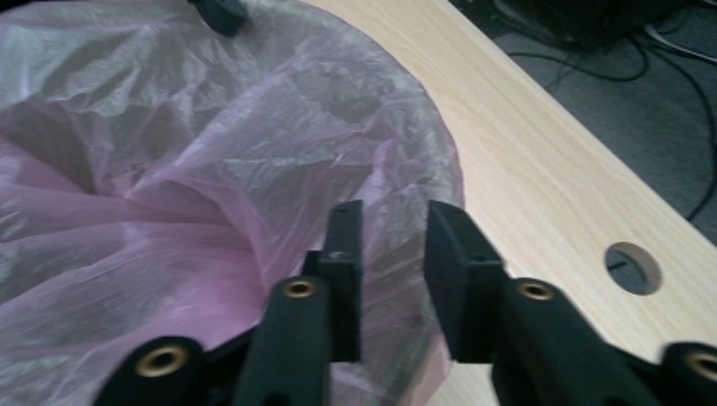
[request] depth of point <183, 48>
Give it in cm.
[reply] 19.7 centimeters.
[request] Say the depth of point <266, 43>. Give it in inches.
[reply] Estimated at 7.4 inches.
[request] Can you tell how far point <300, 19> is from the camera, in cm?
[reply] That's 18.3 centimeters.
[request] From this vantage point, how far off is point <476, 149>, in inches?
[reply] Approximately 15.2 inches.
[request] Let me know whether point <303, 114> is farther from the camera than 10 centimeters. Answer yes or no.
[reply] Yes.
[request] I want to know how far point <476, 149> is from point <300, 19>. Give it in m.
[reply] Looks like 0.257 meters.
